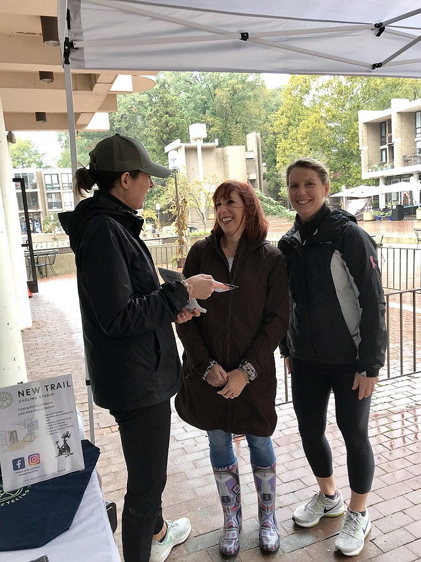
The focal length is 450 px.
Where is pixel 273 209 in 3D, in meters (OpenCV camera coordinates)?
(5.20, -5.85, 36.84)

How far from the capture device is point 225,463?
2.30m

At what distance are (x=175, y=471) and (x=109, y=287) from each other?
2179mm

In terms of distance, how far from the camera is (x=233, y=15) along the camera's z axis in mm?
2613

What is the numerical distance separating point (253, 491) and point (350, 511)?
28.1 inches

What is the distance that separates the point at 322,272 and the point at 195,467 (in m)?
1.90

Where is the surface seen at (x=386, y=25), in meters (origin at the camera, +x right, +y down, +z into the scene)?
(1.12, -1.63, 2.85)

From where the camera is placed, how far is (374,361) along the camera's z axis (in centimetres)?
214

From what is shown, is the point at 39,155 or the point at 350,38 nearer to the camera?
the point at 350,38

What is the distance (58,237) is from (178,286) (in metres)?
31.6

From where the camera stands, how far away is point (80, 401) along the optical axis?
4.96 meters

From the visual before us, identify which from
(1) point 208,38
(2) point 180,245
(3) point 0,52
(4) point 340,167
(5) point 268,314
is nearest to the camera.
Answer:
(5) point 268,314

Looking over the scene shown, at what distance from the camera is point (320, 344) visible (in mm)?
2279

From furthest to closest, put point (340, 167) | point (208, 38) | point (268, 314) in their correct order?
point (340, 167), point (208, 38), point (268, 314)

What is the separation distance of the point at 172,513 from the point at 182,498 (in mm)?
167

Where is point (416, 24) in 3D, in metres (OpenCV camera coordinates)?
(1.35, -1.67, 2.93)

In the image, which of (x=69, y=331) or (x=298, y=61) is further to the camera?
(x=69, y=331)

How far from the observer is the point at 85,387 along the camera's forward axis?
5438 mm

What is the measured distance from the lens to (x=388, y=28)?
114 inches

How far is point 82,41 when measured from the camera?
245 centimetres

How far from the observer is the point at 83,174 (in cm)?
183

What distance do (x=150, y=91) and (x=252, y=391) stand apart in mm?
56865

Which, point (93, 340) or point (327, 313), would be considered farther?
point (327, 313)
